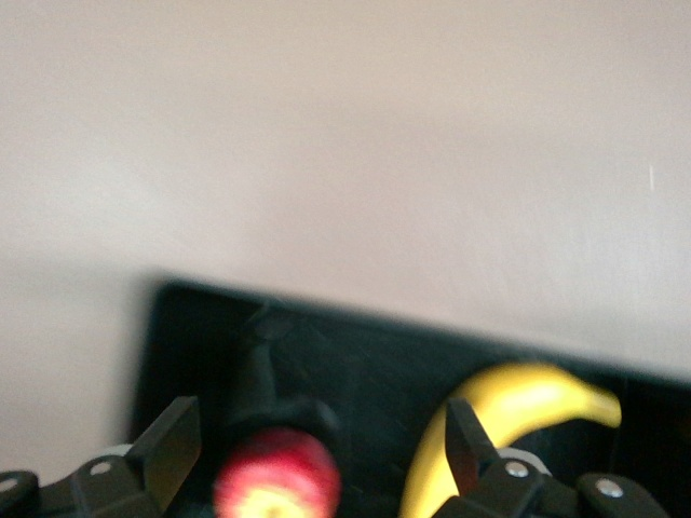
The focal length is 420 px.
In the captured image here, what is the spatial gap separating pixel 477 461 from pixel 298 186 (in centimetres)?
22.5

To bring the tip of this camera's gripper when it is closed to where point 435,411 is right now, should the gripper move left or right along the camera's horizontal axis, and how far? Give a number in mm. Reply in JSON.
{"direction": "right", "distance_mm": 71}

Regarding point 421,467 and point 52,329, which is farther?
point 52,329

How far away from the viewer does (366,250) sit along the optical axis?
11.61 inches

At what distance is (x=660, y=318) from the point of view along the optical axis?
28.6 centimetres

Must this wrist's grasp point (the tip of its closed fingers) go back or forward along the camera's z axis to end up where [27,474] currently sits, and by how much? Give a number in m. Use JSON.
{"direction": "back", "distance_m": 0.062}

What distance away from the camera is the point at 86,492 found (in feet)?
0.31

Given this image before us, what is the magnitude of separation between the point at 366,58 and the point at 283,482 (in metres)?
0.28

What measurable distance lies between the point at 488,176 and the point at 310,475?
0.23 metres

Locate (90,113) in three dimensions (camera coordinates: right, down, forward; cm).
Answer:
(-19.0, -11.0, 30.5)

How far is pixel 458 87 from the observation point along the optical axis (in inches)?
11.49

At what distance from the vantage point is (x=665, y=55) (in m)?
0.29

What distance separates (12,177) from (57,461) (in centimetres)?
21.3

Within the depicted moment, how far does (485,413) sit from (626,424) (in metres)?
0.10

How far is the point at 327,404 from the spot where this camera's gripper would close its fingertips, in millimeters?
137

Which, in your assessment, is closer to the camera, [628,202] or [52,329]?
[628,202]

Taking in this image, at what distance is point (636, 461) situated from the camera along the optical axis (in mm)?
286

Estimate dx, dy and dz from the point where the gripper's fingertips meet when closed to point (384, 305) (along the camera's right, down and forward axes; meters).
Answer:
(0.035, -0.033, 0.130)

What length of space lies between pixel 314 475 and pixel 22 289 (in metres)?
0.25

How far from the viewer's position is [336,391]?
11.64 inches

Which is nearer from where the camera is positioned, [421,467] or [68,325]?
[421,467]

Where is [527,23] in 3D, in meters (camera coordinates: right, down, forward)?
(0.125, -0.168, 0.290)

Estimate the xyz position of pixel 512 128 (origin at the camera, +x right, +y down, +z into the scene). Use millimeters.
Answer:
(114, -94, 290)

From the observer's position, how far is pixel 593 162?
28.8 cm

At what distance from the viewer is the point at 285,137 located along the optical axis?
11.71 inches
